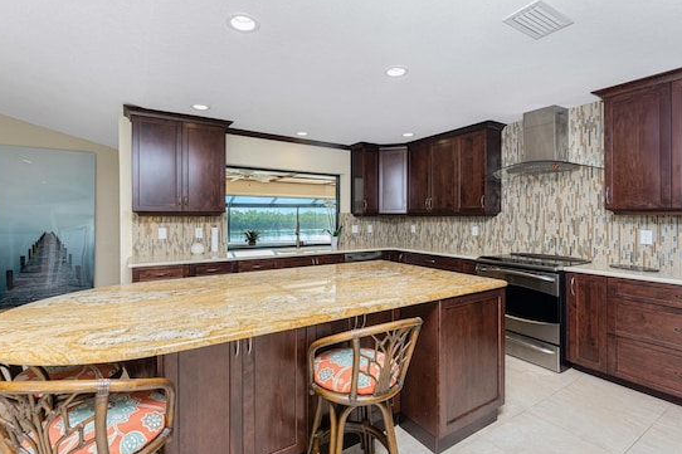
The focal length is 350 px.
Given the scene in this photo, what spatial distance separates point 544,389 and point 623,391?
572 millimetres

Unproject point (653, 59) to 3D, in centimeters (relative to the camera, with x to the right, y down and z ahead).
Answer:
(214, -116, 240)

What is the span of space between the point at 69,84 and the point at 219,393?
117 inches

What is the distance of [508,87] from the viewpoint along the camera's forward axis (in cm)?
288

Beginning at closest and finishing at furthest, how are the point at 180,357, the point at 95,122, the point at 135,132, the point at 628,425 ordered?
the point at 180,357, the point at 628,425, the point at 135,132, the point at 95,122

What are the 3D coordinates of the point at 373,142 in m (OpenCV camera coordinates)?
(0.46, -1.25, 5.05)

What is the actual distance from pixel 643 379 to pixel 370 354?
2.39 meters

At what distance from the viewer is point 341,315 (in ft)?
5.06

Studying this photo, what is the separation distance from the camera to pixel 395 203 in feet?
16.8

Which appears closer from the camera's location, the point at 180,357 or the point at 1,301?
the point at 180,357

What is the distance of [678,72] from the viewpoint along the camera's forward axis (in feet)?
8.45

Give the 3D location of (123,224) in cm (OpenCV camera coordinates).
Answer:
(-225, -3, 352)

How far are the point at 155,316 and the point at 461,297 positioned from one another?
159cm

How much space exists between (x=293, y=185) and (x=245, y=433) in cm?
370

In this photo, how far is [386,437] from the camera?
1.67 m

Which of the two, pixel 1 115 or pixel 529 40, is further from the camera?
pixel 1 115

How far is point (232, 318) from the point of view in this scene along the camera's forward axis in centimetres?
138

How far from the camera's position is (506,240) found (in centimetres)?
416

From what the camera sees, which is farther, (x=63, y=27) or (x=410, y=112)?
(x=410, y=112)

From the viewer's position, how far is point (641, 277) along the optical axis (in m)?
2.67

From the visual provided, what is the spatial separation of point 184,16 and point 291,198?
10.8 ft

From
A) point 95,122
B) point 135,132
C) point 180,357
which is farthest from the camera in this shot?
point 95,122

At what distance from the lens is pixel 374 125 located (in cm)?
407
